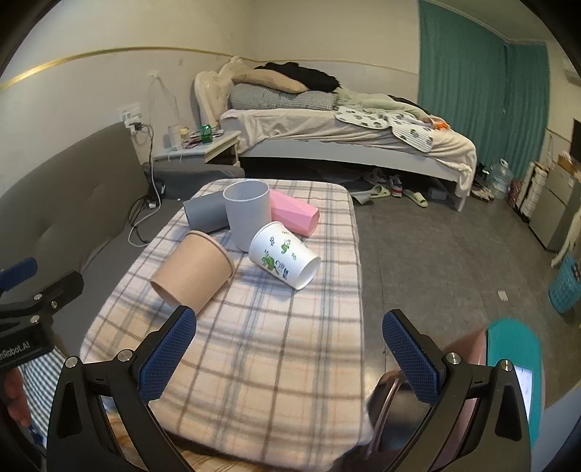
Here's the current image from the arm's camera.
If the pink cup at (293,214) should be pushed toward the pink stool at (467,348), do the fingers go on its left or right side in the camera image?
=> Left.
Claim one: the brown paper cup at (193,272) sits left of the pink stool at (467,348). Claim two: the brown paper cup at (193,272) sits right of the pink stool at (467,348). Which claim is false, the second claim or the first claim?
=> The second claim.
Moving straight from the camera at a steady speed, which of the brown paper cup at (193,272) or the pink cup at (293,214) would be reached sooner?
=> The brown paper cup.
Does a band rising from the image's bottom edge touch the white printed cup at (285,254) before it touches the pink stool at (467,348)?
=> No.
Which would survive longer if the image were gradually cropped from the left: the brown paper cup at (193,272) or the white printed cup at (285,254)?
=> The white printed cup.
